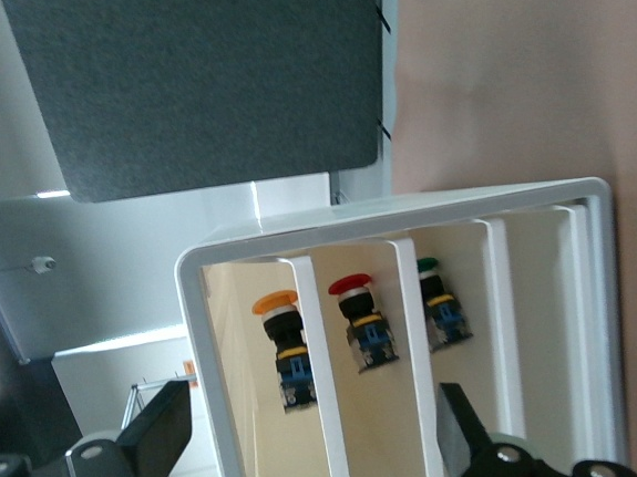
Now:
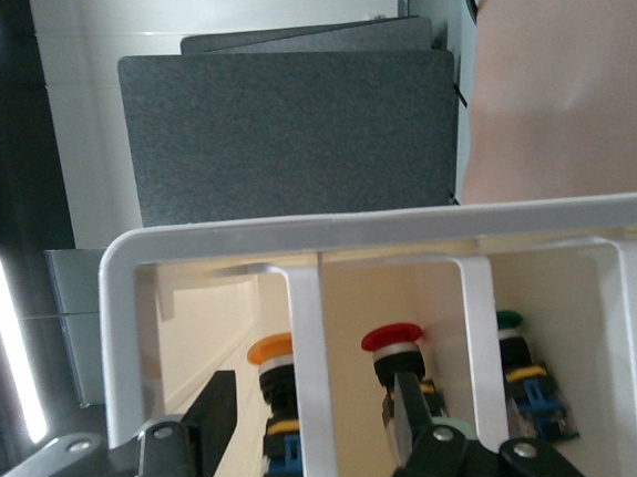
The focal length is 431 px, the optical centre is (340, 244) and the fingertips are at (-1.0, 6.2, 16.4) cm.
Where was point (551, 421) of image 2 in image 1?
[455, 328]
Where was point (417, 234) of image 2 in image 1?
[369, 231]
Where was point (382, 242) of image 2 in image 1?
[348, 236]
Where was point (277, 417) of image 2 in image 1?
[282, 348]
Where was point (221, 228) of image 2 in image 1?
[249, 239]
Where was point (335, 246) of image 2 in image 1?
[320, 243]
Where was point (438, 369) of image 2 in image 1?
[382, 302]
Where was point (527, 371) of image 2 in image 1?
[441, 298]
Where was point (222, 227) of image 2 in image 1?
[249, 238]
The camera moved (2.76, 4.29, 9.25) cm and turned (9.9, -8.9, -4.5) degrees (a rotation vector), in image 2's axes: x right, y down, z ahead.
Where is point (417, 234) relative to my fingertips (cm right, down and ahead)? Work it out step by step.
Match in image 1: (369, 231)
Lens distortion: small
With the camera's turn undone = (369, 231) rotated by (-9.9, 8.9, 4.5) degrees = (436, 312)
Disparity in y = 312 − 234 = 78 px
Pixels from centre = 312 − 244 = 68 px
Depth = (focal length × move down − pixels from centre × move ahead) ÷ disparity = (431 × 4.29 − 68 × 9.25) ÷ 78 = (1848.99 − 629) ÷ 78 = 1219.99 ÷ 78 = 15.6 cm
Right of the camera = (x − centre x) × depth ÷ focal length = (417 − 340) × 15.6 ÷ 431 = 2.8 cm
Down from the camera = (y − centre y) × depth ÷ focal length = (234 − 244) × 15.6 ÷ 431 = -0.4 cm
From the fingertips = (right, down, depth) − fingertips = (2.8, -0.4, 15.6) − (-1.0, 6.2, 16.4) = (3.8, -6.6, -0.8) cm
Is that point where the fingertips would close? no
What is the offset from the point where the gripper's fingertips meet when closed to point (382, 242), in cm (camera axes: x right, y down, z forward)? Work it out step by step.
Match in image 1: (348, 236)
Lens distortion: small
With the camera's turn undone = (348, 236) rotated by (-9.9, 8.9, 4.5) degrees = (414, 315)
Disparity in y = 315 − 242 = 73 px
Pixels from centre = 315 − 244 = 71 px
Depth = (focal length × move down − pixels from centre × move ahead) ÷ disparity = (431 × 4.29 − 71 × 9.25) ÷ 73 = (1848.99 − 656.75) ÷ 73 = 1192.24 ÷ 73 = 16.3 cm
Right of the camera = (x − centre x) × depth ÷ focal length = (382 − 340) × 16.3 ÷ 431 = 1.6 cm
Down from the camera = (y − centre y) × depth ÷ focal length = (242 − 244) × 16.3 ÷ 431 = -0.1 cm
From the fingertips = (right, down, depth) − fingertips = (1.6, -0.1, 16.3) − (-1.0, 6.2, 16.4) = (2.6, -6.3, -0.1) cm
Is that point where the fingertips would close? no
